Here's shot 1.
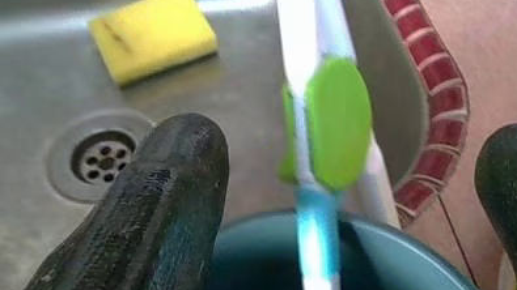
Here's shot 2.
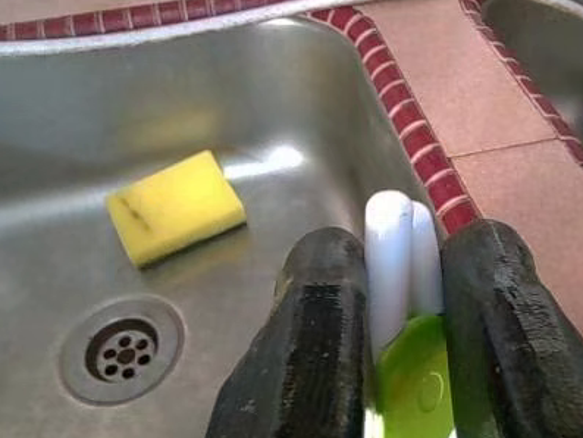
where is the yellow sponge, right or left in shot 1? left
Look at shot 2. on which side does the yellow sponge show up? left
